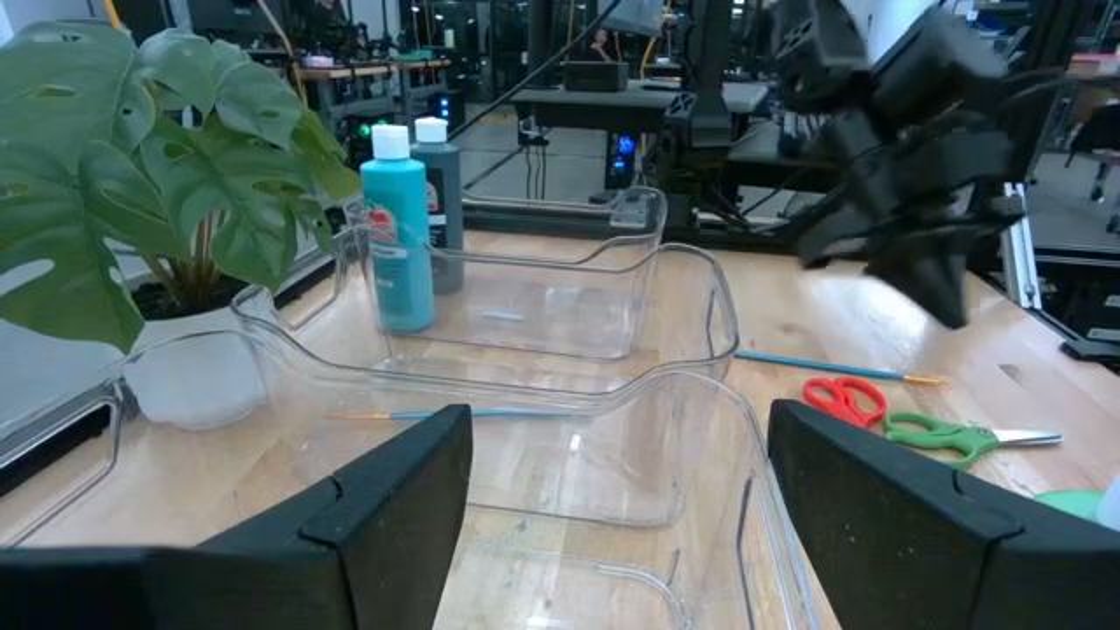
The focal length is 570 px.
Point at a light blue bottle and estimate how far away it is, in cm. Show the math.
Pixel: (394, 182)
Edge pixels: (387, 127), (413, 331)
Size in pixels = sqrt((413 - 387)^2 + (331 - 127)^2) = 206 px
Actual size: about 16.6 cm
Depth = focal length * actual size / size in pixels = 570 * 16.6 / 206 = 45.9 cm
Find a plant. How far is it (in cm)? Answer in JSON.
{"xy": [196, 191], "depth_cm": 25.7}
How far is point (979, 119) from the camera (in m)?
0.400
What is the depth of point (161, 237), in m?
0.240
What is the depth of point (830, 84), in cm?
47.0
